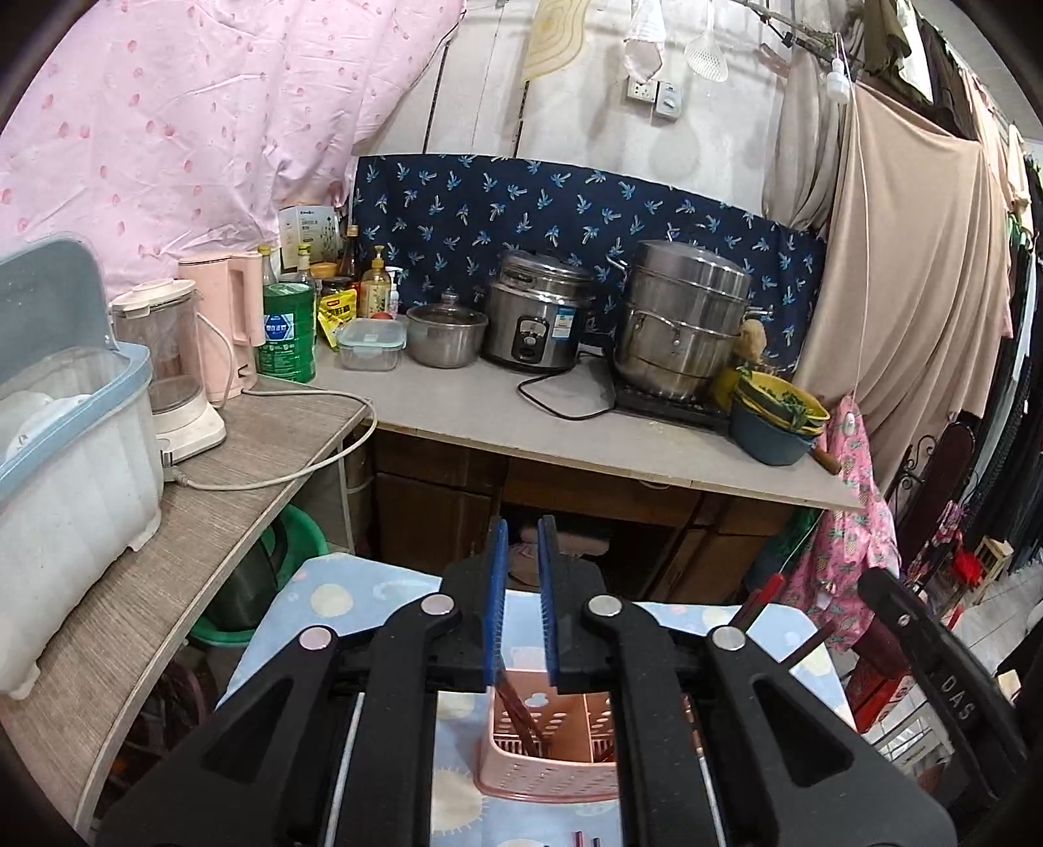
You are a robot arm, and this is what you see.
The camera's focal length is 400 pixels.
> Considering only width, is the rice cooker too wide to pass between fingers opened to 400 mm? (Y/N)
N
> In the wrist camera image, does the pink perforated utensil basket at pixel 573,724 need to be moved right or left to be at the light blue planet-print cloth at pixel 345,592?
left
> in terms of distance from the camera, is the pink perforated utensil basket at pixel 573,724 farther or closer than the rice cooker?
closer
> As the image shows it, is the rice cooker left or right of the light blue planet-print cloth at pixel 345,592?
right
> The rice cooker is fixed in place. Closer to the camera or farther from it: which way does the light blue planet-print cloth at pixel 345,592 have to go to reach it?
farther
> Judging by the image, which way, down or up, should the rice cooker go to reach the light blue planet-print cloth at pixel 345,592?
down
